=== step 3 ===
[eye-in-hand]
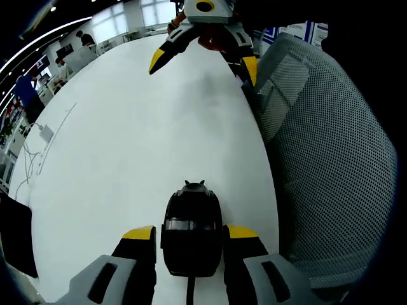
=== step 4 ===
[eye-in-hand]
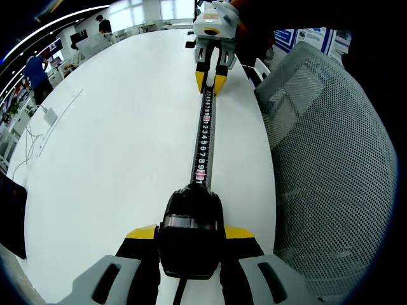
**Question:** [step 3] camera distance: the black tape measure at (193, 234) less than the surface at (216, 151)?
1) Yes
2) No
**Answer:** 1)

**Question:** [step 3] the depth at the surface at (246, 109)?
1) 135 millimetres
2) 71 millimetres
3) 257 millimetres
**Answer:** 3)

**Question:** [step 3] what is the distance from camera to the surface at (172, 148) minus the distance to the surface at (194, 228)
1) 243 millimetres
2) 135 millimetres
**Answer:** 2)

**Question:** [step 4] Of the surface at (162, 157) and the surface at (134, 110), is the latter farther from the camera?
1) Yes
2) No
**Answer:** 1)

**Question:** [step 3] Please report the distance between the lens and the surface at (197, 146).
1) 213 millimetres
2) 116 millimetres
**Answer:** 1)

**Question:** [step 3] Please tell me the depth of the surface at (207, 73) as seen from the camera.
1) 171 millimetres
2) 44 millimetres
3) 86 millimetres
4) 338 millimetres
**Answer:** 4)

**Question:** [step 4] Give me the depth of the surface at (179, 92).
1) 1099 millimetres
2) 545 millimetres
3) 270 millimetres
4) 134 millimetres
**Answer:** 3)

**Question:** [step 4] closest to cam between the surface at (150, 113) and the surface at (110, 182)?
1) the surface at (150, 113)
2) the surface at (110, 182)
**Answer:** 2)

